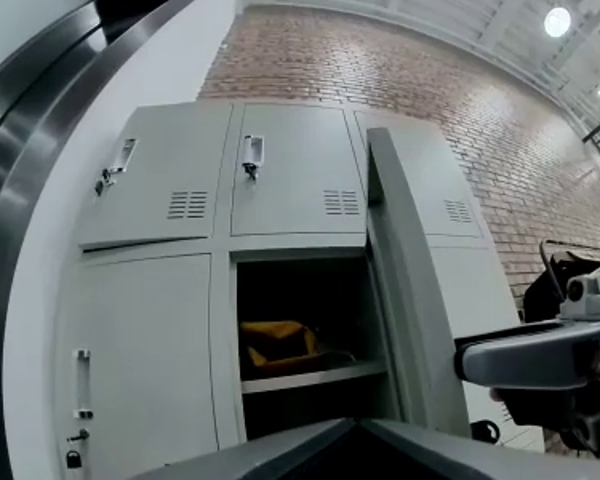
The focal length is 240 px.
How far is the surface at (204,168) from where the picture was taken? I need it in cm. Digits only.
50.6
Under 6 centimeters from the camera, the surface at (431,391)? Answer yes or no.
No.
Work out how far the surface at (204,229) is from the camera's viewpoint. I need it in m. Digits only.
0.433
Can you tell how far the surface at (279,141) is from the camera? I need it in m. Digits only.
0.565
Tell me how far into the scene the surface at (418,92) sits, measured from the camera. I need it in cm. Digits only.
171.8
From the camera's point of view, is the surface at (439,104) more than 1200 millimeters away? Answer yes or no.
Yes.
